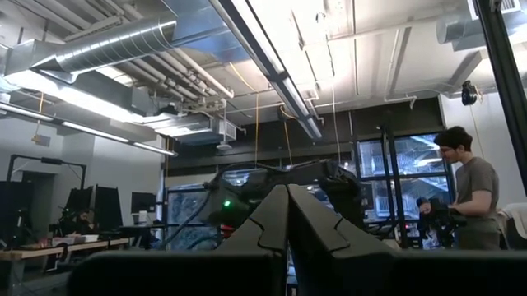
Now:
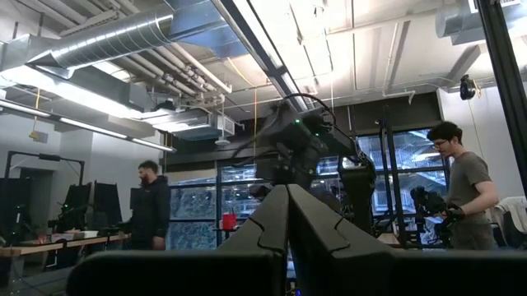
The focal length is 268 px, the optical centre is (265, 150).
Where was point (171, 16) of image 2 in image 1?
[174, 22]
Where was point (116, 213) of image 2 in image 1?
[117, 217]
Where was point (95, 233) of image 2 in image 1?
[96, 237]
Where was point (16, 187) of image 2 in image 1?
[18, 191]
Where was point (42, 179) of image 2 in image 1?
[43, 183]
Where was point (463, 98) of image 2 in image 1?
[464, 103]
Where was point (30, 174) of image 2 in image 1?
[32, 178]
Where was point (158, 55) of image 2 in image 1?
[161, 60]
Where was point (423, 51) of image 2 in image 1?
[424, 57]
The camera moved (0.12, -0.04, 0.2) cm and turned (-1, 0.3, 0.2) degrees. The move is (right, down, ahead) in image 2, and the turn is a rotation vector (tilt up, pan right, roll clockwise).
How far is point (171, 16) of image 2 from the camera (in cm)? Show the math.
In image 1: (174, 22)
Lens distortion: small
Without the rotation = (174, 22) rotated by (1, -0.3, -0.2) degrees = (171, 16)
Parallax in x = 171 - 171 = 0 px, too small to triangulate
Depth by eye ~ 215.7 cm
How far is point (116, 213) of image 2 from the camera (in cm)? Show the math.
In image 1: (117, 217)
Lens distortion: small
Without the rotation = (117, 217) rotated by (1, -0.3, -0.2) degrees = (116, 213)
Parallax in x = 116 - 116 = 0 px, too small to triangulate
Depth by eye ~ 388.2 cm
